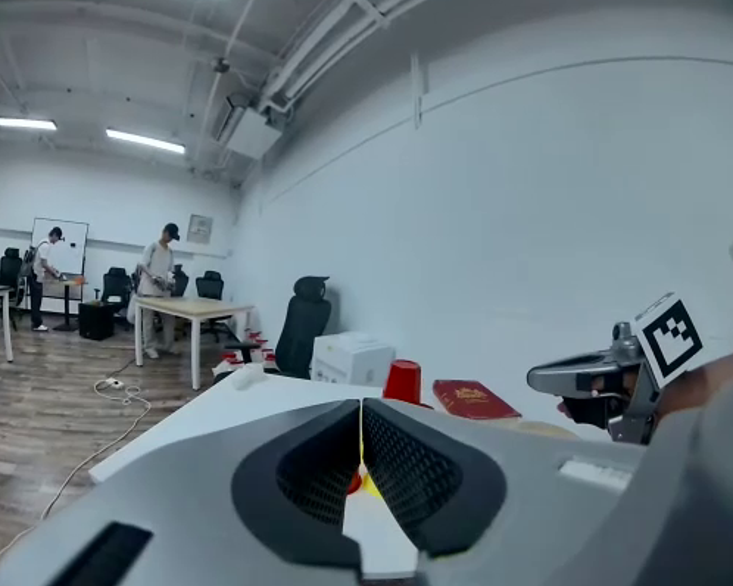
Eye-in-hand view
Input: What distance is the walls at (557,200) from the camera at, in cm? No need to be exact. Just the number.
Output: 64
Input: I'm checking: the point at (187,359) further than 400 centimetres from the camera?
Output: No
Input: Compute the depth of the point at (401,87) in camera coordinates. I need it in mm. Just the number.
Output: 1211
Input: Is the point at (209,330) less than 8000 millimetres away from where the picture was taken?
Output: Yes
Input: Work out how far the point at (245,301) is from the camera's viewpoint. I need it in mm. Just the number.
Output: 3144
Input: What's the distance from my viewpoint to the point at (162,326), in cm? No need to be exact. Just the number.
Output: 229
